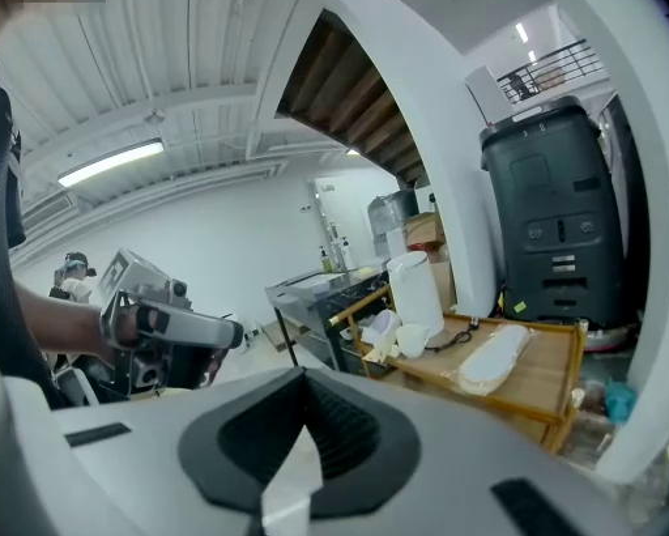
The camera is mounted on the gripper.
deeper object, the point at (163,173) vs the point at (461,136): point at (163,173)
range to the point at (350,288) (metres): 0.77
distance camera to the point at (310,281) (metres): 1.30
